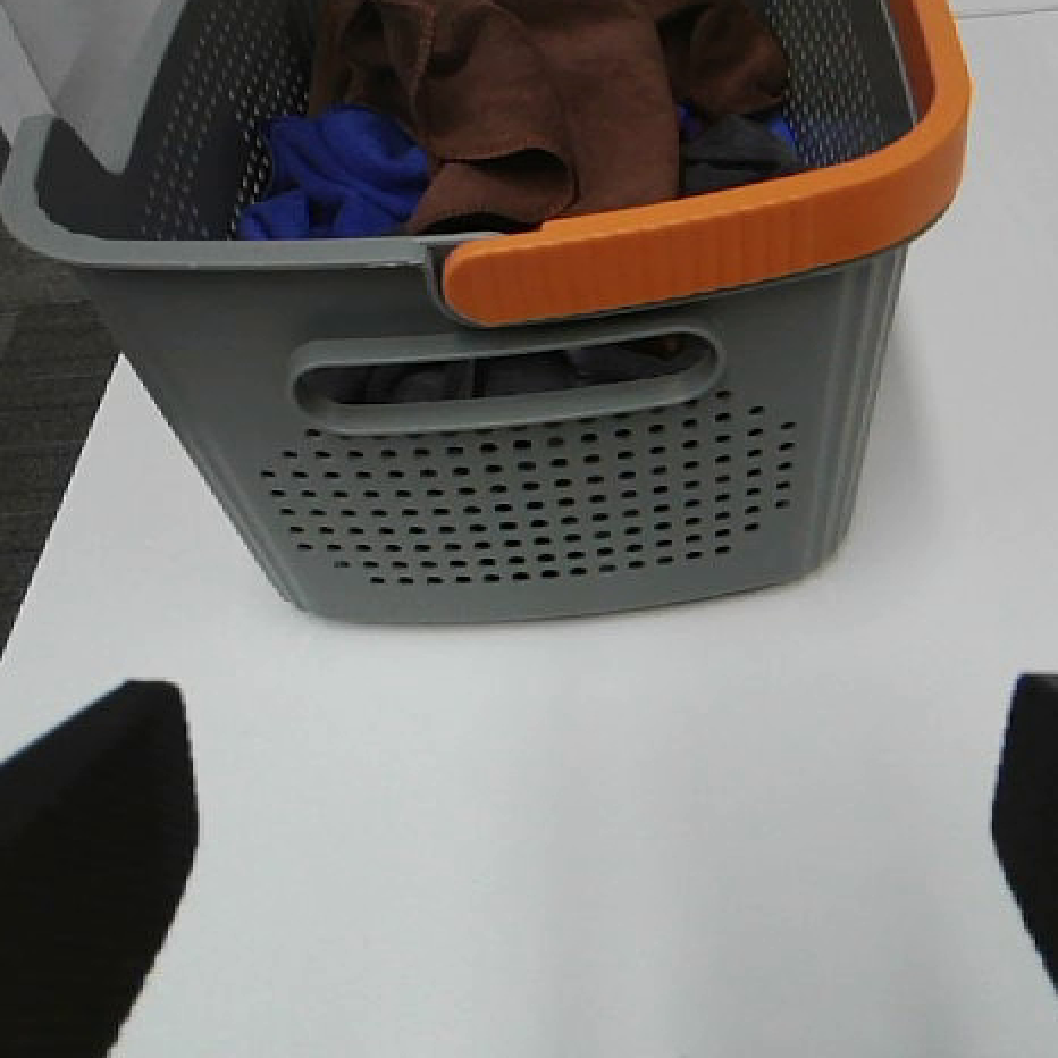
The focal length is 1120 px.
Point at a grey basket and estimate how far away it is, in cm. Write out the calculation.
Pixel: (702, 480)
Opposite edges: (15, 152), (838, 536)
Span in the image = sqrt((838 - 15)^2 + (536 - 152)^2) = 908 px
Physical span: about 28.9 cm
Distance from the camera = focal length * physical span / span in the image = 1120 * 28.9 / 908 = 35.6 cm
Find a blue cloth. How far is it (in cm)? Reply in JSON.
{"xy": [350, 173], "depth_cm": 47.8}
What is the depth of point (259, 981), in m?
0.349
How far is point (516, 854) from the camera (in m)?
0.369
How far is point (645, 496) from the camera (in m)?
0.363
